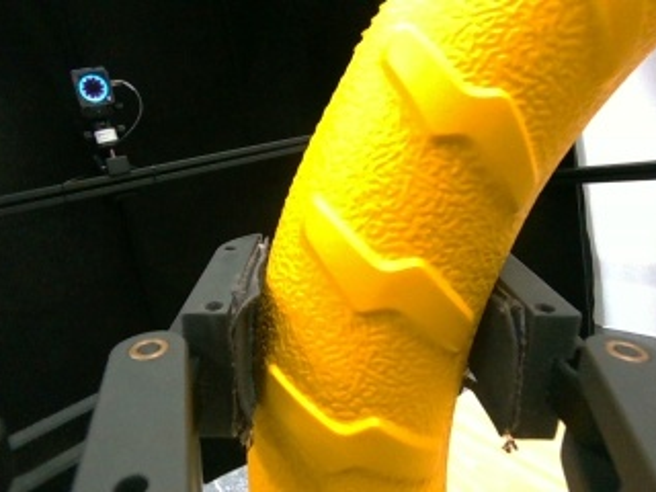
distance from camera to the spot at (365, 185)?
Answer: Estimated at 6.7 centimetres.
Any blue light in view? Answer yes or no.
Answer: yes
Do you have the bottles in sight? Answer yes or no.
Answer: no
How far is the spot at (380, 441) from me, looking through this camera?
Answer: I'd say 7.2 centimetres.
